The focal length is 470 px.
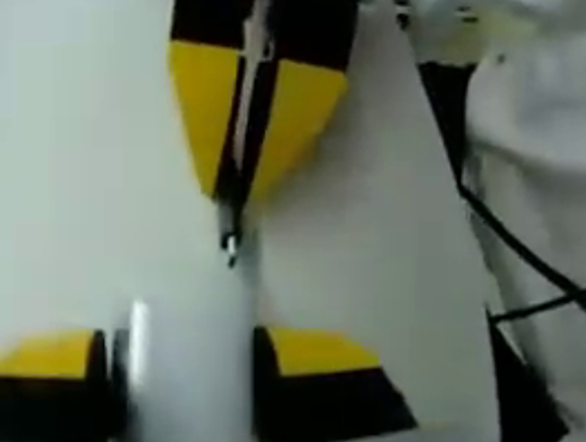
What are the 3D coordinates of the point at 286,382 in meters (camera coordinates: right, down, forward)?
(0.000, 0.032, 0.090)

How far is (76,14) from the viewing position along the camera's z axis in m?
0.190

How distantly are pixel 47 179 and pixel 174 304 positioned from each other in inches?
3.12

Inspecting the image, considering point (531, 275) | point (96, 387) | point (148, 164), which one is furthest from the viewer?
point (531, 275)

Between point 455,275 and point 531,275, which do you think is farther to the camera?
point 531,275

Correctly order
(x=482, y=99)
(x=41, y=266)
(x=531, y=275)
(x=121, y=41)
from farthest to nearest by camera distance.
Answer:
(x=482, y=99) > (x=531, y=275) > (x=121, y=41) > (x=41, y=266)

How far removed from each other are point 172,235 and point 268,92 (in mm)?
61

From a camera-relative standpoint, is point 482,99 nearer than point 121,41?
No

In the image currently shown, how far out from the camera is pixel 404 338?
16.3cm

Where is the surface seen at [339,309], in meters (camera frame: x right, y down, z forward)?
(0.017, 0.031, 0.162)

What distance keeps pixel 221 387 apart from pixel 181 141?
0.102 meters

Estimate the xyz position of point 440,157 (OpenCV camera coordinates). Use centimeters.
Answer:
(6.6, -2.5, 20.1)

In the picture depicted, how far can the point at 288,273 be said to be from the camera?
0.163m

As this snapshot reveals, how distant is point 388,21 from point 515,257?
18.6 centimetres

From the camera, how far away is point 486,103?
1.218 ft

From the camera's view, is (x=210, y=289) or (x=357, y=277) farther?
(x=357, y=277)

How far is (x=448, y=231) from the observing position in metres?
0.186

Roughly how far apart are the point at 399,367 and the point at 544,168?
19.4 centimetres

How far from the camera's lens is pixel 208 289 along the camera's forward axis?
0.121 m

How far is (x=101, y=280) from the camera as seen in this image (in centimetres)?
14.6

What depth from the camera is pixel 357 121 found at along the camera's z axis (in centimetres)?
19.9

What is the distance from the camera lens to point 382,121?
0.202m

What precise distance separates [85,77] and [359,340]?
15.1 centimetres
